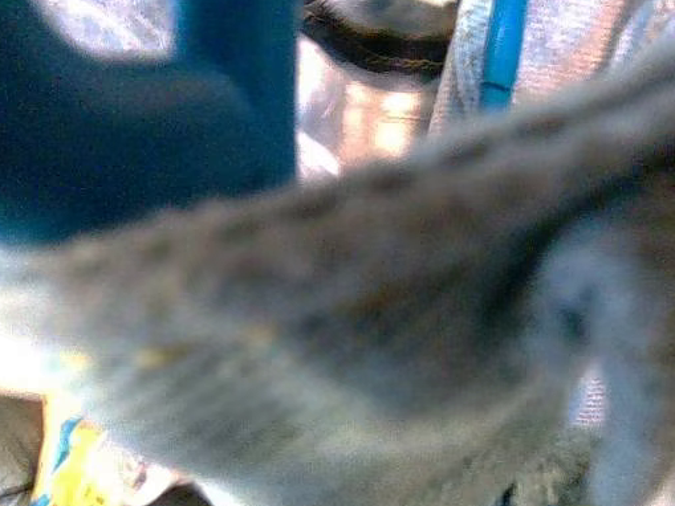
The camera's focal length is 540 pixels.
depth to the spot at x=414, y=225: 6.7cm
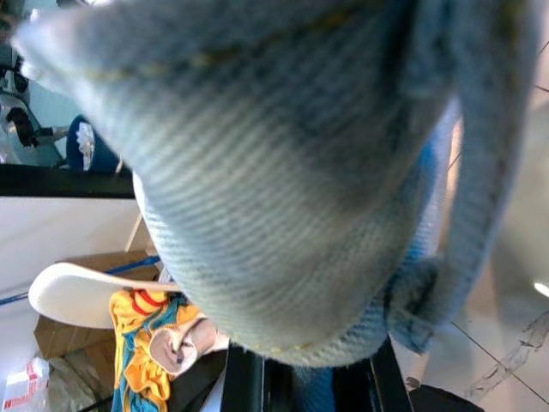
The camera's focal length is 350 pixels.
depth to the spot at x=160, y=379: 57.4cm
